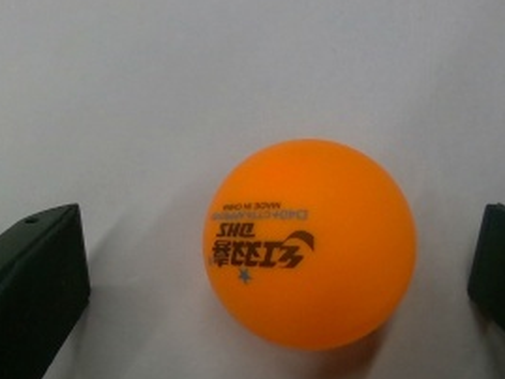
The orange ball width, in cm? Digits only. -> 3.6
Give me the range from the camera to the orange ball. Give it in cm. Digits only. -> 6.2
